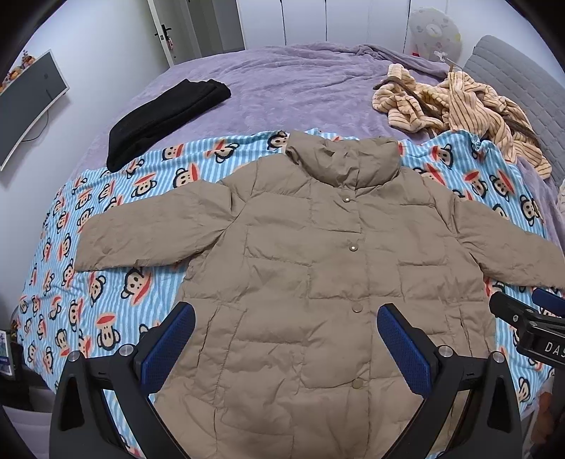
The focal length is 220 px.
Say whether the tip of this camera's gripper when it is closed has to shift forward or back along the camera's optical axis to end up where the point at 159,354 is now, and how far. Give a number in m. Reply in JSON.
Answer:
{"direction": "back", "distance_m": 0.060}

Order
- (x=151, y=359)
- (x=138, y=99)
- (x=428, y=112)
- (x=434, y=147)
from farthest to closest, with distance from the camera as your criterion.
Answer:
(x=138, y=99), (x=428, y=112), (x=434, y=147), (x=151, y=359)

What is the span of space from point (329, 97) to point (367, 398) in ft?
2.51

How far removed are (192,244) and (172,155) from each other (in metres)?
0.30

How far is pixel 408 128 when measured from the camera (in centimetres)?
46.1

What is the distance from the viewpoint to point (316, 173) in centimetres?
38.7

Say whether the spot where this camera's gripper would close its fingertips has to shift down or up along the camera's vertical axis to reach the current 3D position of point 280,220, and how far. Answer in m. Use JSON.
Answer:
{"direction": "up", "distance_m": 0.068}

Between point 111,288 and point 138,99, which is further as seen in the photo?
point 138,99

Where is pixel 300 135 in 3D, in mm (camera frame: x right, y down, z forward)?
(32, -217, 408)

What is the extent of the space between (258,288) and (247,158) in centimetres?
29.5

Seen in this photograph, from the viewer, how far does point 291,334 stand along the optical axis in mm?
252

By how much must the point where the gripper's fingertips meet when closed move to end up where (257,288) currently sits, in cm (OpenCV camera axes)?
(-3.8, 3.2, 16.7)

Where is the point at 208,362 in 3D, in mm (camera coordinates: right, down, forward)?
(-102, 163, 245)

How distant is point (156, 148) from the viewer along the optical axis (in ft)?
1.71

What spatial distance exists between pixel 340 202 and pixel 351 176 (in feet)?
0.20

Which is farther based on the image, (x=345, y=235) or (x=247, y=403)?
(x=345, y=235)

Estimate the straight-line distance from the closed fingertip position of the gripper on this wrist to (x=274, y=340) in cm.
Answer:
15.2

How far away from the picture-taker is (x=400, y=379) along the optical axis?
21.3cm

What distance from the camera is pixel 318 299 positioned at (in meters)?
0.28

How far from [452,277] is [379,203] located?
0.19 m

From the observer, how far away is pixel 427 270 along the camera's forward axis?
0.29 meters

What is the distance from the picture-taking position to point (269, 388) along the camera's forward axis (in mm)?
223

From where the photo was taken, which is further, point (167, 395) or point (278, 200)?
point (278, 200)

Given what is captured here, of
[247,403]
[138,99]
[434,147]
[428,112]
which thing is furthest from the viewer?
[138,99]

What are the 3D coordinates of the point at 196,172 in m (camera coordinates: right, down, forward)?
(-0.196, -0.152, 0.441)

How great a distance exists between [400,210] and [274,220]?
0.23m

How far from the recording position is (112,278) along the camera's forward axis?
33.7 cm
